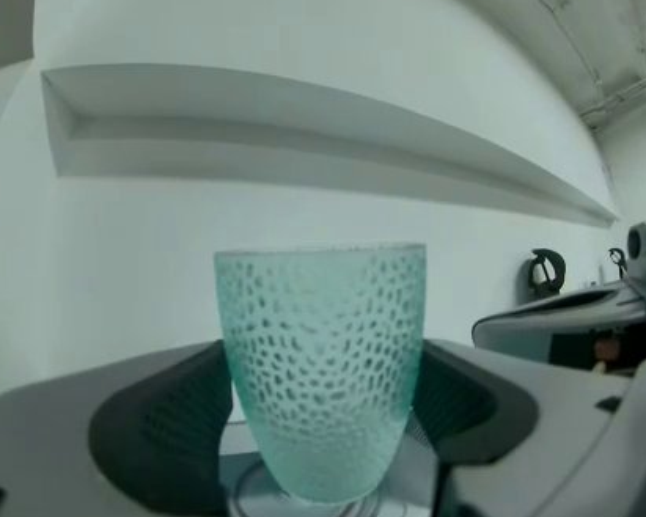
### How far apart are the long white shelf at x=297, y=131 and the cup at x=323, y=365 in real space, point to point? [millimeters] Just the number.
577

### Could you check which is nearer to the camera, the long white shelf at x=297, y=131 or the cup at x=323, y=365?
cup

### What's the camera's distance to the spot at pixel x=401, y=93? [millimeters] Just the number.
451

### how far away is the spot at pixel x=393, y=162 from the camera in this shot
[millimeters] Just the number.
624

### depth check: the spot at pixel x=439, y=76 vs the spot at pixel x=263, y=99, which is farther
spot at pixel x=439, y=76

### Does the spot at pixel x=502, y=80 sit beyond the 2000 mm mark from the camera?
no

